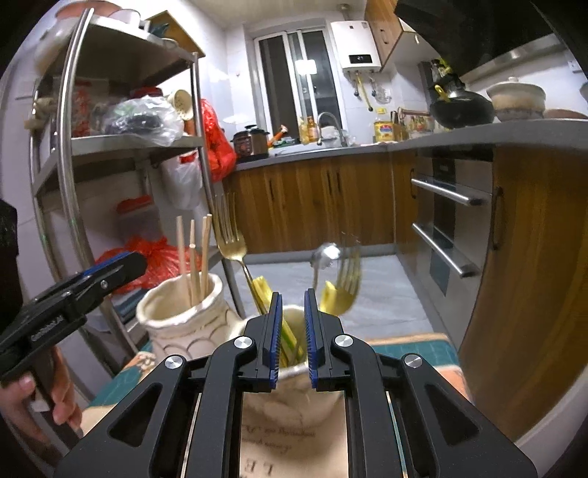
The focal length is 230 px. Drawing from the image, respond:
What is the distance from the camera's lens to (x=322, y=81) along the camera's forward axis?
5.824 ft

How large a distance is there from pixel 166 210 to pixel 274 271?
0.89 metres

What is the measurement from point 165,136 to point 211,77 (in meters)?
1.40

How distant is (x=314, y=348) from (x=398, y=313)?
3.585 ft

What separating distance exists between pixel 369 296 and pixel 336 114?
166.3 cm

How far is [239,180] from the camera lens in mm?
1567

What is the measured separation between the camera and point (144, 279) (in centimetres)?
49.0

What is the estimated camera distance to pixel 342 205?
1507 millimetres

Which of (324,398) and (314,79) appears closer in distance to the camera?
(324,398)

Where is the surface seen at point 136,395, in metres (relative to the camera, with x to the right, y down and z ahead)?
(-0.047, 0.046, 0.044)

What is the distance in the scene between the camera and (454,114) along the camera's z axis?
68.6 centimetres

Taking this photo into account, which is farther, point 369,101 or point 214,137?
point 369,101

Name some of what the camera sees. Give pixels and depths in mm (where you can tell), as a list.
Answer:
- printed mat [411,348]: 223 mm
- silver flower-headed spoon [325,253]

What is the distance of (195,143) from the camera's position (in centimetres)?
68.2

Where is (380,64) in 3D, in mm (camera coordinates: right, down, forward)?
(730, -1514, 1369)

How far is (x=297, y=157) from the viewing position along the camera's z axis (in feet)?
4.72

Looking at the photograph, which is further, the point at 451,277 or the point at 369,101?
the point at 369,101

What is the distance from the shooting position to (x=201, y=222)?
1.30 m
